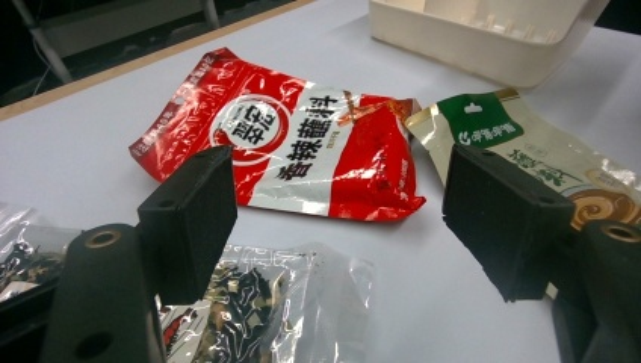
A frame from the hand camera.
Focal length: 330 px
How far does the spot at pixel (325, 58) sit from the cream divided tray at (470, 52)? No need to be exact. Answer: approximately 16 cm
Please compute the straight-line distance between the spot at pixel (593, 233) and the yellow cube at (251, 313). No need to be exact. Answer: I don't see a yellow cube.
